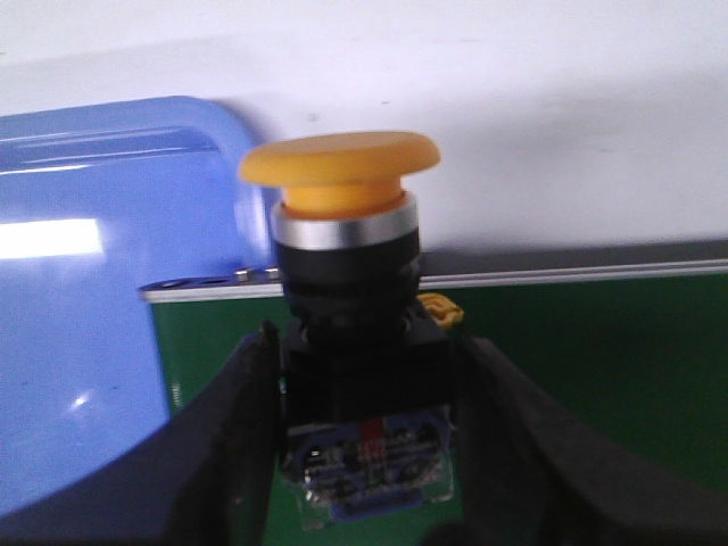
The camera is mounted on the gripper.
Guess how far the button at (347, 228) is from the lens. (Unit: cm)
10.4 cm.

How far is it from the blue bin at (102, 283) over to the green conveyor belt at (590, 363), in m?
0.247 m.

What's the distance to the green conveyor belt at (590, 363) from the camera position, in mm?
202 mm.

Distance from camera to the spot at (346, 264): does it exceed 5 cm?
Yes.

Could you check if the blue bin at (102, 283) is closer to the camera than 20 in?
Yes.

